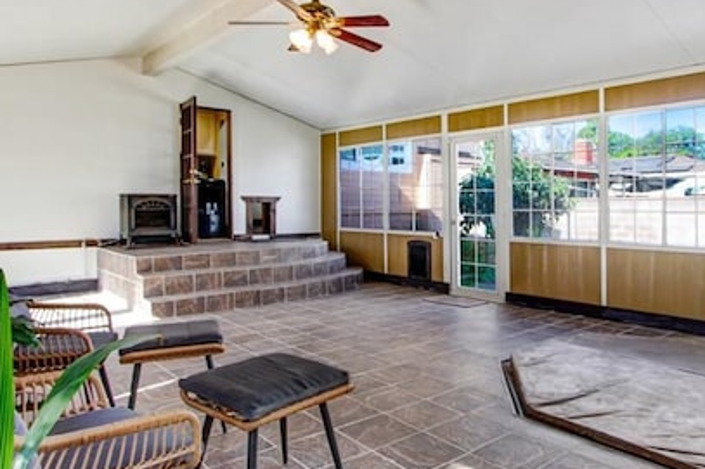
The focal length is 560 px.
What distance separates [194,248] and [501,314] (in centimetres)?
412

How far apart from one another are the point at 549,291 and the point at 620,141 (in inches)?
72.3

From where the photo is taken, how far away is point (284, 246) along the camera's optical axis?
7.86 meters

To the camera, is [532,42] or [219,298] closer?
[532,42]

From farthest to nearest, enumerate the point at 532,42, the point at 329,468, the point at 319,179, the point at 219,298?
the point at 319,179, the point at 219,298, the point at 532,42, the point at 329,468

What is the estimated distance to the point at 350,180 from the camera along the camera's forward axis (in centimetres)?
919

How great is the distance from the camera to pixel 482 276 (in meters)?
6.95

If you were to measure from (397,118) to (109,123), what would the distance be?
3.90m

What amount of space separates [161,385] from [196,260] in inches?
124

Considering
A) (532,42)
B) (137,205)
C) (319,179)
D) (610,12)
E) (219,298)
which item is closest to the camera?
(610,12)

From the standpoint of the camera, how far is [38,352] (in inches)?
119

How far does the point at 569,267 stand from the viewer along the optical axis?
5.87 meters

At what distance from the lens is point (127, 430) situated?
5.61 feet

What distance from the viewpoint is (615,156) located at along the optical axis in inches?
211

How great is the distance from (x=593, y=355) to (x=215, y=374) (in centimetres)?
302

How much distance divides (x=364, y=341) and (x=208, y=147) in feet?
16.4

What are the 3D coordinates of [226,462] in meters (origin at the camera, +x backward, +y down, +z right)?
(-2.82, 1.10, -0.59)

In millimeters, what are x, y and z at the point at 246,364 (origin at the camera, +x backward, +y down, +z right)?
(-2559, 570, -451)

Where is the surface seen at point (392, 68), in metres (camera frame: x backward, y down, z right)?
(-6.43, -1.93, 0.48)

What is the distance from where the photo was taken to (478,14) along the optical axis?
4.76 metres

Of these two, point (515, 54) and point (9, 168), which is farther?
point (9, 168)

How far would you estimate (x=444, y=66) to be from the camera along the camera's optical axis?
601cm

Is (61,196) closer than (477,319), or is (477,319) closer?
(477,319)
